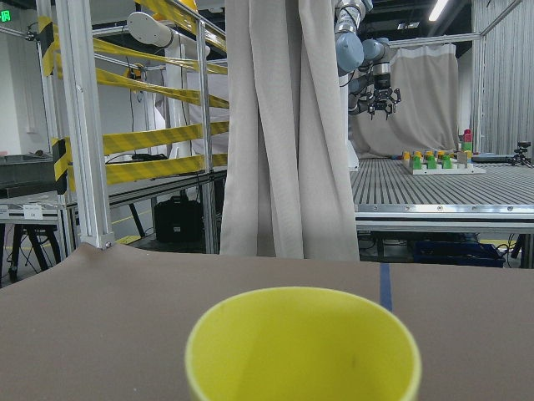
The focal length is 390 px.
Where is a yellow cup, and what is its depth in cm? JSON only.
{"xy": [236, 352], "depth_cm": 15.3}
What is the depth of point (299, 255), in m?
1.002
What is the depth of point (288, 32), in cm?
95.8
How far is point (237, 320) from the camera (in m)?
0.154
